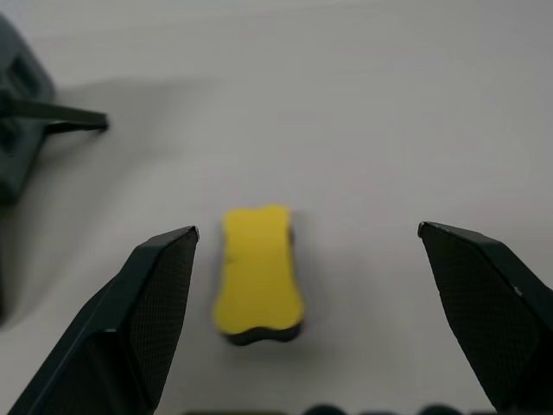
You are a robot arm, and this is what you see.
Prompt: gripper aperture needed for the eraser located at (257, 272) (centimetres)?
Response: About 3.1 centimetres across.

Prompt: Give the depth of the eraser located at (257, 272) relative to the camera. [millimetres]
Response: I'd estimate 144 millimetres.

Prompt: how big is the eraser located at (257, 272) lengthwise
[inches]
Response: Estimated 2.3 inches.

